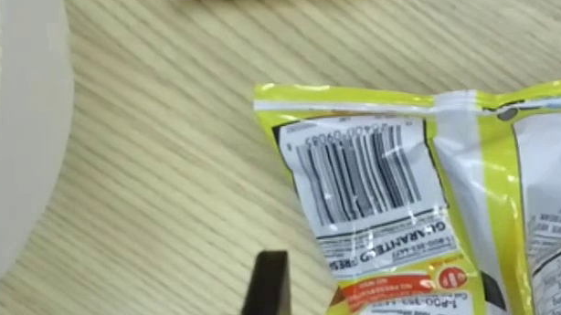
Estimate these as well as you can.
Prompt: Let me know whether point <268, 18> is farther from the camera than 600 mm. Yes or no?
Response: No.

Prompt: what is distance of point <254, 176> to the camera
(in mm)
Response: 243 mm.

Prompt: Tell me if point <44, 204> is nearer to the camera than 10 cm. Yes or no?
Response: No.

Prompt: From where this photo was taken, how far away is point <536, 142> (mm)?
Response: 179 mm.

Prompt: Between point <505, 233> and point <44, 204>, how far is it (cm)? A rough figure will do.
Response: 13 cm.

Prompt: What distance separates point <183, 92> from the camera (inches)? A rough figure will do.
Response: 10 in.

